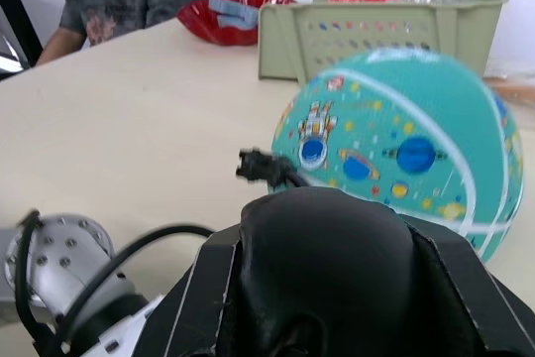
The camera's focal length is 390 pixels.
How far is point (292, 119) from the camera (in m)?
0.255
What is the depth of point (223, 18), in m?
0.740
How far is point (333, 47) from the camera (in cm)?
51.8
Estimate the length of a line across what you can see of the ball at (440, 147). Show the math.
Physical size ≈ 15.2 cm
Edge pixels: (304, 87), (522, 183)
Apparent size = √((522 - 304)² + (183 - 87)²) = 238 px
